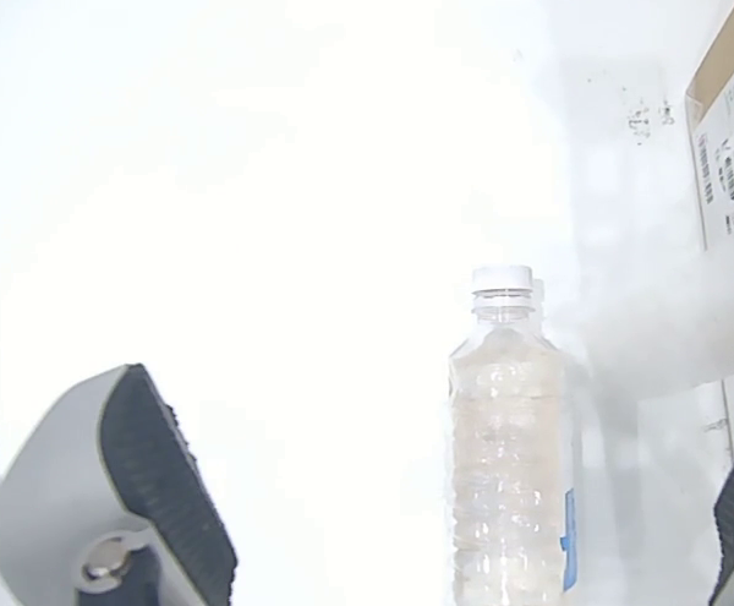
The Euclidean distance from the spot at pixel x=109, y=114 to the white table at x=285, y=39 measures 4.5 inches.
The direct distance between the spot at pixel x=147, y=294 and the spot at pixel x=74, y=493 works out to 11.3 inches.
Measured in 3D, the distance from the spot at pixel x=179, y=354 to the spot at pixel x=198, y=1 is 8.0 inches.
